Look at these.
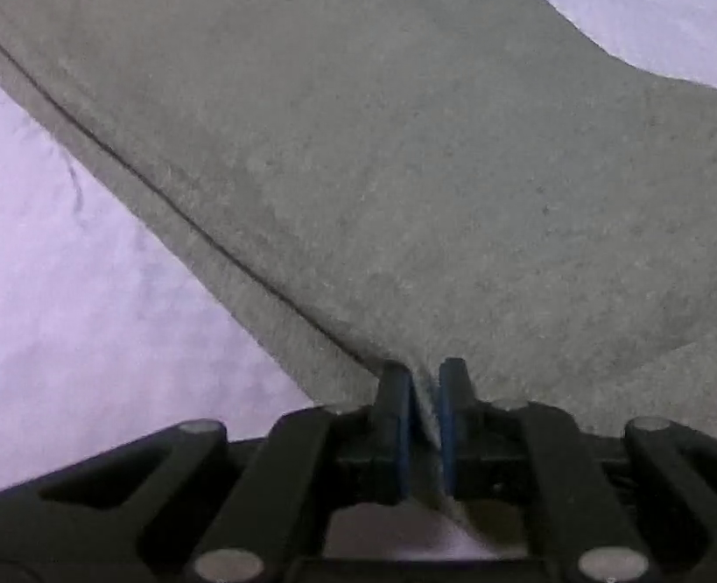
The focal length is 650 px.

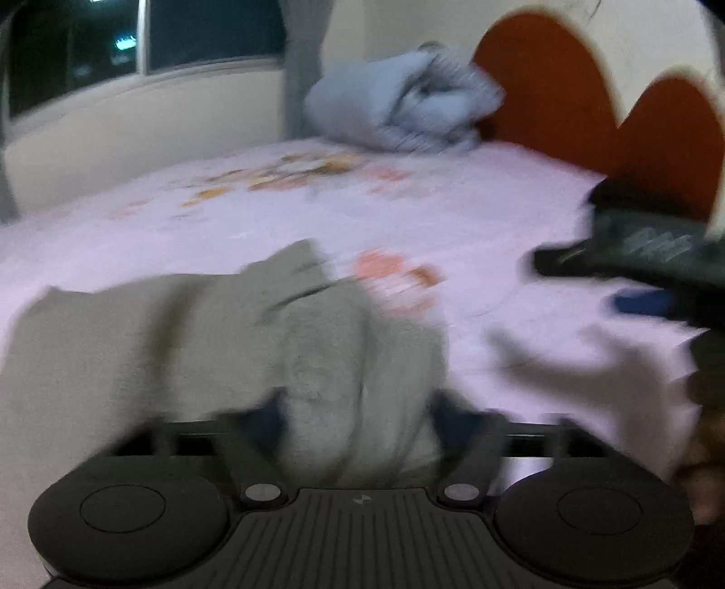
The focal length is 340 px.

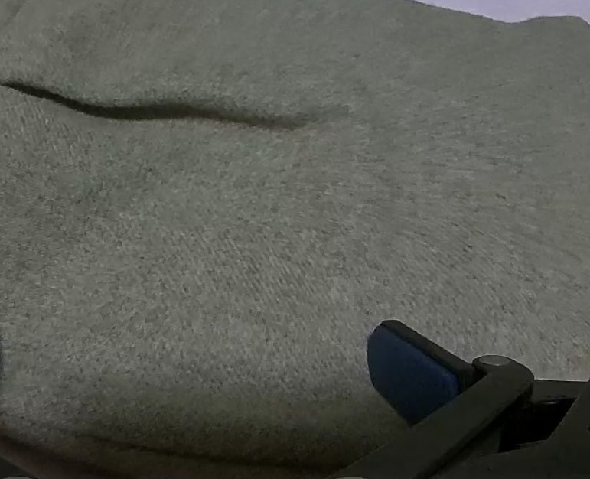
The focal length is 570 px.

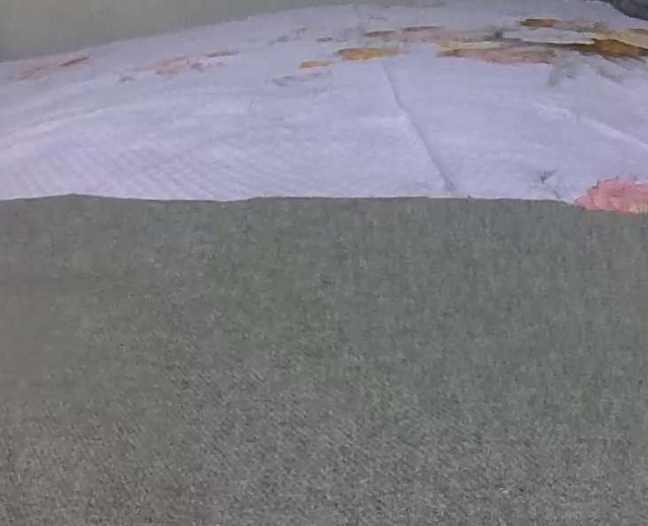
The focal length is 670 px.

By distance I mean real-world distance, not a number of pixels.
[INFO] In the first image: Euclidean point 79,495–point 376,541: 68 mm
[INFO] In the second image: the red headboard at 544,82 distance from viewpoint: 774 mm
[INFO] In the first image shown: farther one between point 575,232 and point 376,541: point 575,232
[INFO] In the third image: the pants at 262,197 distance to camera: 172 mm
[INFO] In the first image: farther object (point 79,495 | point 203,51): point 203,51
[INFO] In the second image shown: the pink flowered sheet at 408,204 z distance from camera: 520 mm
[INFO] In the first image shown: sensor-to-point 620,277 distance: 165 mm
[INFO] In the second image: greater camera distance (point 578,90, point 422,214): point 578,90
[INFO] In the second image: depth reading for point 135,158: 1204 mm
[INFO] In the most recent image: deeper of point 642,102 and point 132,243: point 642,102
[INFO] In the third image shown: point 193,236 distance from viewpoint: 159 mm
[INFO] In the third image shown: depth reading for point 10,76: 162 mm
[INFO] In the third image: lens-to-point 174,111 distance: 181 mm
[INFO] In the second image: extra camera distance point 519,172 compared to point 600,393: 642 mm
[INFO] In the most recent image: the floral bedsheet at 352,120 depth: 441 mm
